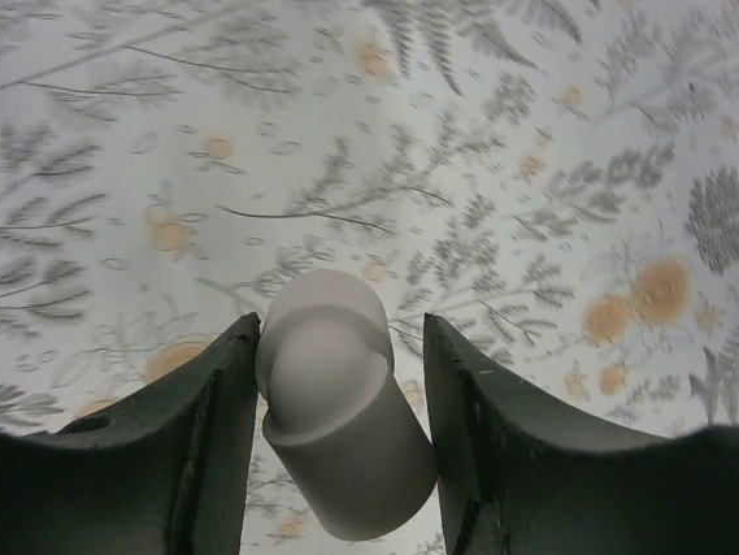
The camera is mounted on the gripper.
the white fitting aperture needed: 1.3 inches
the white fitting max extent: 2.9 inches
